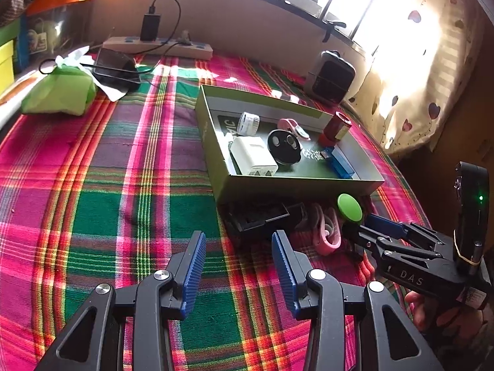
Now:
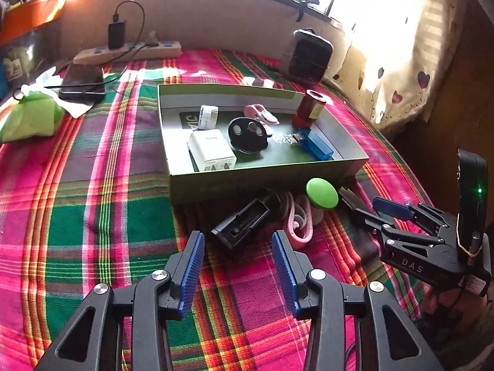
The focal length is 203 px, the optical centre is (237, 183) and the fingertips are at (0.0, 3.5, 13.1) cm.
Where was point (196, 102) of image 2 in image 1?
[234, 108]
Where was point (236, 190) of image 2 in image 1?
[277, 197]
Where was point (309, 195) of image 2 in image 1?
[340, 208]
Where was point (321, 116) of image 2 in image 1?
[345, 137]
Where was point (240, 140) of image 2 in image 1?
[278, 151]
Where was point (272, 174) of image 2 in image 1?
[305, 186]
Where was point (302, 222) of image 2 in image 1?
[331, 230]
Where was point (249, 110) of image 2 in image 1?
[283, 123]
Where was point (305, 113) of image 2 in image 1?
[332, 133]
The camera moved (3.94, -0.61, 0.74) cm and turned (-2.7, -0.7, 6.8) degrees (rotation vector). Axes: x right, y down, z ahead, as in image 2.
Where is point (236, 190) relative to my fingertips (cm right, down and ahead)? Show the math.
Same point in image 1: (277, 197)
Lens distortion: small
Corrected for the turn = (277, 197) rotated by (2.7, 0.7, -6.8) degrees = (280, 182)
Disparity in x = 280 - 236 = 44 px
Pixels from centre = 280 - 237 = 43 px
Depth = (focal length * move right - pixels from centre * move ahead) / disparity = (203 * 3.94 - 43 * 0.74) / 44 = (799.82 - 31.82) / 44 = 768 / 44 = 17.5 cm
Right of the camera = (x - centre x) * depth / focal length = (236 - 237) * 17.5 / 203 = -0.1 cm
Down from the camera = (y - centre y) * depth / focal length = (190 - 183) * 17.5 / 203 = 0.6 cm
Offset = (right, down, depth) - fingertips = (-0.1, 0.6, 17.5) - (0.0, 3.5, 13.1) = (-0.1, -2.9, 4.4) cm
If I closed now, would that point be between the fingertips? no
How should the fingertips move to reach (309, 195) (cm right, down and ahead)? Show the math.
Same point in image 1: (340, 208)
Lens distortion: too large to triangulate
Depth ≈ 16.1 cm
Right of the camera ≈ 6.0 cm
Down from the camera ≈ 1.0 cm
Offset = (right, down, depth) - fingertips = (6.0, 1.0, 16.1) - (0.0, 3.5, 13.1) = (6.0, -2.5, 3.0) cm
If I closed now, would that point be between the fingertips? no
